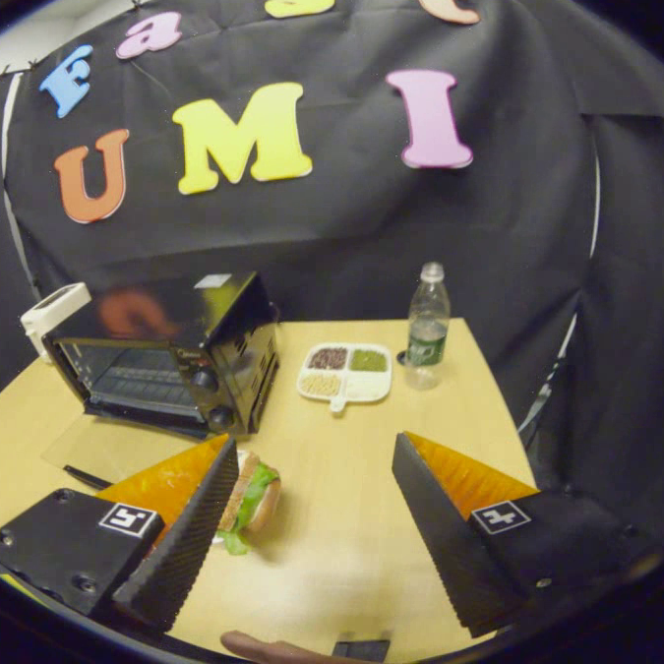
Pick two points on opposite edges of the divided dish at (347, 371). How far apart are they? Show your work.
True size ~ 16.4 cm
Edges: (298, 376), (392, 379)
Size in pixels = sqrt((392 - 298)**2 + (379 - 376)**2) = 94 px
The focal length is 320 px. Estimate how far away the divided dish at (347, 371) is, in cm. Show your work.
Distance from the camera = focal length * true size / size in pixels = 320 * 16.4 / 94 = 55.8 cm
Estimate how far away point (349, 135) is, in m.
0.618
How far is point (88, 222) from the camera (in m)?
0.735
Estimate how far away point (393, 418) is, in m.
0.449
